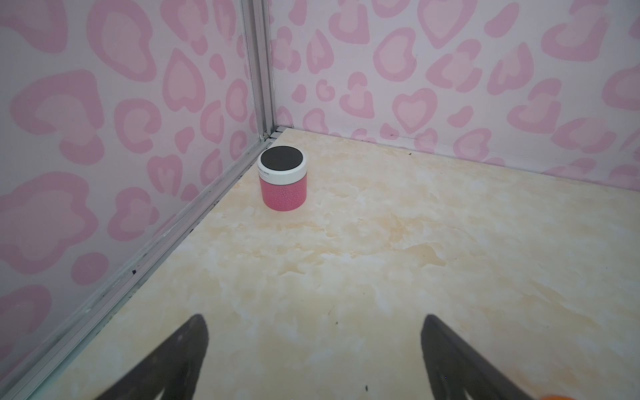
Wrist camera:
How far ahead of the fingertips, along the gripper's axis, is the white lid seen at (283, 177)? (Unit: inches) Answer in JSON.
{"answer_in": 7.2}

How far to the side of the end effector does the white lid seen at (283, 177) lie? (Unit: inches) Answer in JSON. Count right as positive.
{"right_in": -1.1}

